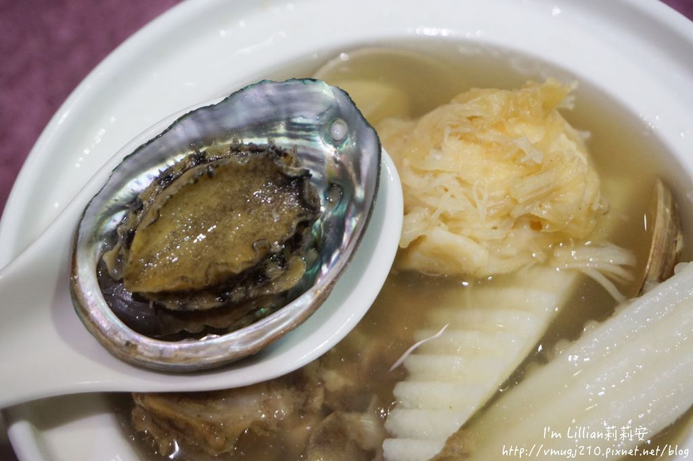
Prompt: does the shredded fish maw at x=492, y=181 sit further than 9 centimetres away from the lens
Return a boolean.
Response: True

Prompt: Tell me the distance from the viewpoint to the spot at x=498, y=298.
Response: 15.3 centimetres.

Prompt: In this picture, how far from the camera is the spot at x=637, y=107?
Response: 16.0 centimetres.

Prompt: Any idea how far the shredded fish maw at x=492, y=181 is from the spot at x=637, y=107?
Response: 3.9 centimetres.

Prompt: How much distance separates the camera from the spot at x=79, y=126?
Response: 15.6 centimetres.

Prompt: How far is the spot at x=498, y=298 located from the spot at x=604, y=53?
Response: 6.5 centimetres.

